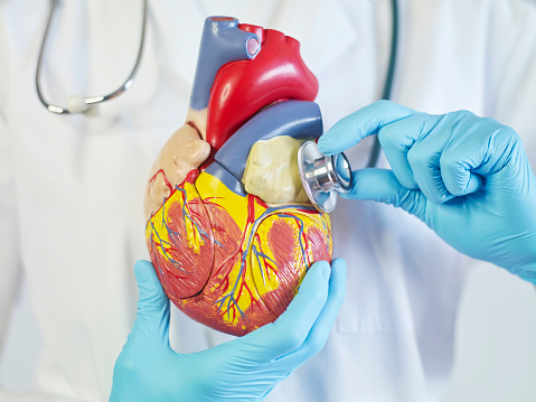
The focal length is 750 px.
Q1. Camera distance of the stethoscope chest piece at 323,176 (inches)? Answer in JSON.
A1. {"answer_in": 18.5}

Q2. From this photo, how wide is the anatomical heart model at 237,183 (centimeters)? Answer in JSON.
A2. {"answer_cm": 11.5}

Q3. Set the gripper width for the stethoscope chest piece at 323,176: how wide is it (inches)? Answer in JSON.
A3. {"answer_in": 1.7}

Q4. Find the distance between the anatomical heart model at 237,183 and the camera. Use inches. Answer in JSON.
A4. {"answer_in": 18.6}

